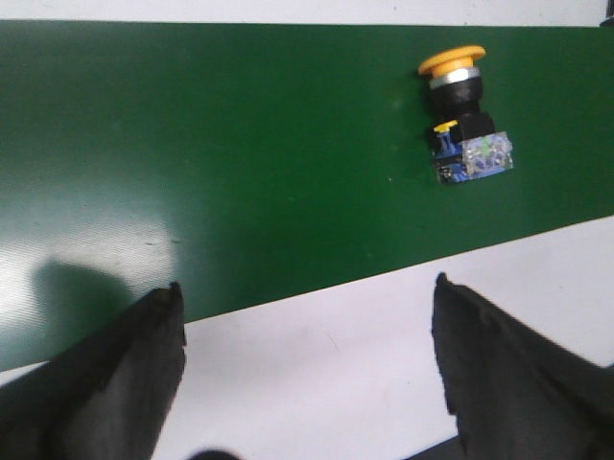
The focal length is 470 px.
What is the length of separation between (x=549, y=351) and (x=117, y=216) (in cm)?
19.4

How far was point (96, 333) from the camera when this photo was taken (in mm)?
89

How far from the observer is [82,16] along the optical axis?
0.267 metres

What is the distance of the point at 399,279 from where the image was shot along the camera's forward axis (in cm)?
34.1

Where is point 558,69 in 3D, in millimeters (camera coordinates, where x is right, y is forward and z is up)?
(174, 330, 97)

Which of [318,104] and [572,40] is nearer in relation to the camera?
[318,104]

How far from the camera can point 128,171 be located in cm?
22.6

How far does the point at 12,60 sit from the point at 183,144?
81 millimetres

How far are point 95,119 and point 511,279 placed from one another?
0.325 metres

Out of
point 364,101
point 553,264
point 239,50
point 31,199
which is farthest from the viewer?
point 553,264

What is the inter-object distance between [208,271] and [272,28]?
0.461 ft

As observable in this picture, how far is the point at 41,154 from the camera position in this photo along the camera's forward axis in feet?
0.696

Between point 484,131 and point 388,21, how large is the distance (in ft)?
0.414

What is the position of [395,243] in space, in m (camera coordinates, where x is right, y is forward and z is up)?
(0.052, 0.280, -0.021)

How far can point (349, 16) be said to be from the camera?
1.118 feet

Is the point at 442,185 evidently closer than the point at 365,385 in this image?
Yes

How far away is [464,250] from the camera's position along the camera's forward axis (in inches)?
11.81

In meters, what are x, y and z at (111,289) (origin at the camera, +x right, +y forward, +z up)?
(-0.090, 0.217, -0.037)

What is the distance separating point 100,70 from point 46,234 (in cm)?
8.1

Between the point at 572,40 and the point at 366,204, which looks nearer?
the point at 366,204

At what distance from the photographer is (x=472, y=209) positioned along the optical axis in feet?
0.999

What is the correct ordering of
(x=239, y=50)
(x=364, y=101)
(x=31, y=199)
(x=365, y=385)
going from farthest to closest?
(x=365, y=385) > (x=364, y=101) > (x=239, y=50) > (x=31, y=199)

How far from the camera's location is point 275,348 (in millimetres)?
299
